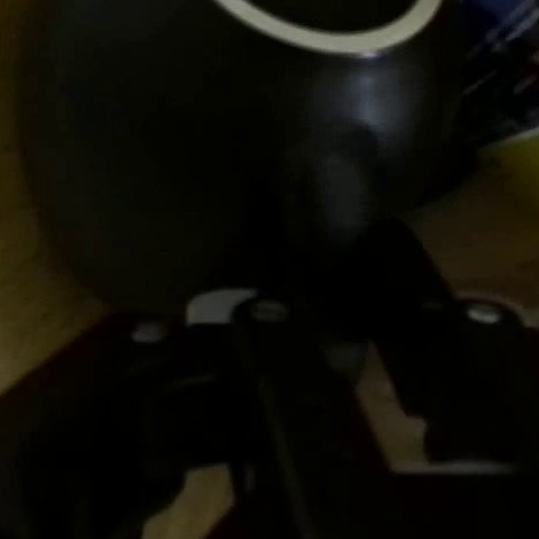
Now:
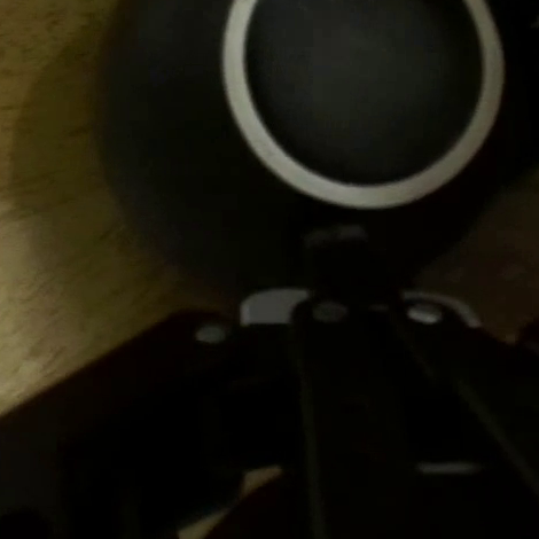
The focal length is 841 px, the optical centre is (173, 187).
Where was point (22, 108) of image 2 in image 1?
out of view
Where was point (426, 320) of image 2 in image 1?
on the gripper
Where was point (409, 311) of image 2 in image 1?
on the gripper
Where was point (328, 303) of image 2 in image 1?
on the gripper
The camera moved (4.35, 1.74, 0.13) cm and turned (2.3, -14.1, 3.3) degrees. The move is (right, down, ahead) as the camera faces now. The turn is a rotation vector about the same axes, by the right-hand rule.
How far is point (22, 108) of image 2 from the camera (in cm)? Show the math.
Same point in image 1: out of view, so can't triangulate
Depth: about 24.7 cm
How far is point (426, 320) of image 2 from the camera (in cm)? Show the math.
Same point in image 1: it moves with the camera, so can't triangulate
Depth: about 12.5 cm
